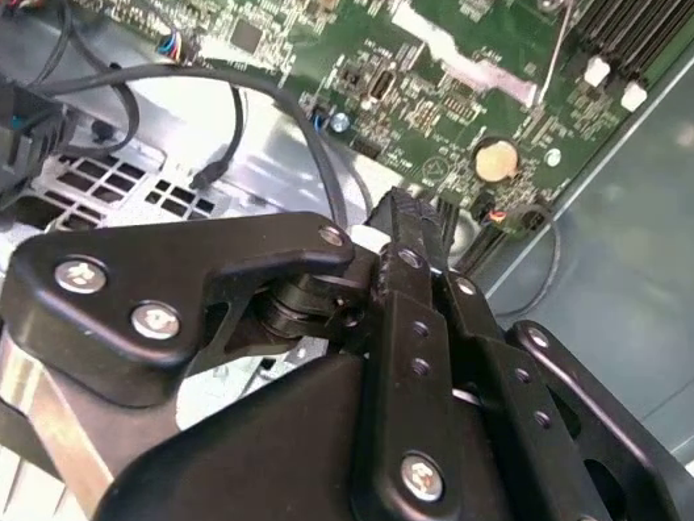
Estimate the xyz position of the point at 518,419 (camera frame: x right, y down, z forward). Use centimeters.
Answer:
(2.7, 2.5, 8.1)

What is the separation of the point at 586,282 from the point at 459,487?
6.76 inches

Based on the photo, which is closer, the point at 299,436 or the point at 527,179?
the point at 299,436

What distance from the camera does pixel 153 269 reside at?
0.259ft

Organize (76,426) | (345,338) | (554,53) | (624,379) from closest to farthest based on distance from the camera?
(76,426)
(345,338)
(624,379)
(554,53)

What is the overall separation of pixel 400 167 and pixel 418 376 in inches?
7.10

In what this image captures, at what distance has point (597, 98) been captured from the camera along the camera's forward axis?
225mm

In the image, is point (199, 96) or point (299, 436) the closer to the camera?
point (299, 436)

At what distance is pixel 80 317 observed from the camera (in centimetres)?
6.5

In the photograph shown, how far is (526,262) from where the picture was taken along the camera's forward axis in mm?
258

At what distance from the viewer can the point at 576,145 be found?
9.34 inches

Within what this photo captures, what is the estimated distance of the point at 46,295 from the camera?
6.6 cm

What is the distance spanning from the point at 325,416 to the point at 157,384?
0.023 meters

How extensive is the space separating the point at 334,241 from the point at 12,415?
0.209 feet

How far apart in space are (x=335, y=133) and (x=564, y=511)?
0.199 m

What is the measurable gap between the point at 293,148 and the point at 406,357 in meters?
0.194

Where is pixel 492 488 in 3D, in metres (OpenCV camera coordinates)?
(0.021, 0.033, 0.074)

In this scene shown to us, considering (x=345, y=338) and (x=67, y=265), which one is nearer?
(x=67, y=265)

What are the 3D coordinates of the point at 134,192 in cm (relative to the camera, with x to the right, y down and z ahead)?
(-9.8, -3.1, 24.4)

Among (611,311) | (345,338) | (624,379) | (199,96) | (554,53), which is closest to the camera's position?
(345,338)

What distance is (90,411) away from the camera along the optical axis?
6.6cm

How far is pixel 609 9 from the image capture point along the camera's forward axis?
0.203 metres

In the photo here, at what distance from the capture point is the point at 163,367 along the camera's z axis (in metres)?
0.067
